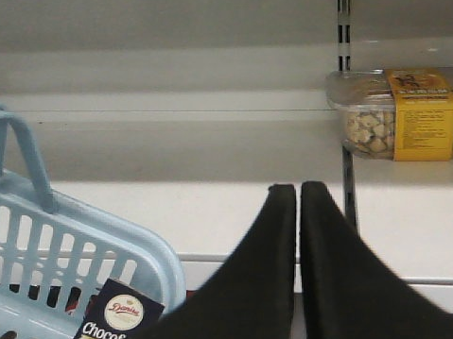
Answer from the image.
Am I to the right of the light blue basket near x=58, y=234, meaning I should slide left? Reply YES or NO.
YES

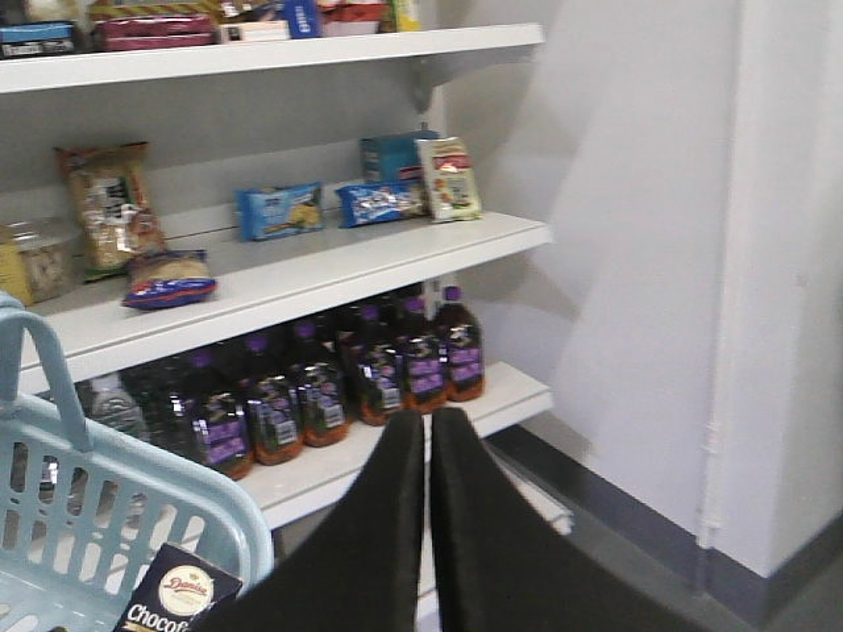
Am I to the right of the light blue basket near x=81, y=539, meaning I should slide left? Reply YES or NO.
YES

